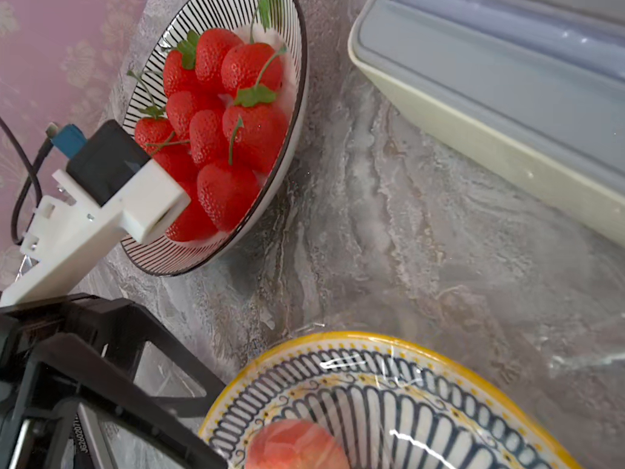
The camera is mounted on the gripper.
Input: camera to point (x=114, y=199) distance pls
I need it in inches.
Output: 6.8 in
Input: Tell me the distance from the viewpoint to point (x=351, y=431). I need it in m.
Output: 0.185 m
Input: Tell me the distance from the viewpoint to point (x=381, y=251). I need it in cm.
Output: 21.6 cm
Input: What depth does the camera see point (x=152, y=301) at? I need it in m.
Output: 0.330 m
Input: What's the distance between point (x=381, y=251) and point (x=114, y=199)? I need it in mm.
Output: 132 mm
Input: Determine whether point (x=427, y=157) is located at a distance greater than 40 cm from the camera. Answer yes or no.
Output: no
